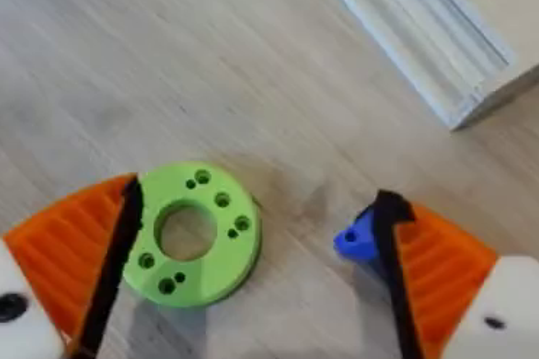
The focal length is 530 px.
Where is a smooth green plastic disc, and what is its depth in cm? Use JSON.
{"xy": [187, 184], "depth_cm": 32.7}
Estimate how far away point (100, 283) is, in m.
0.166
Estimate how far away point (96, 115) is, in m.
0.358
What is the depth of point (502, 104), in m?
0.370
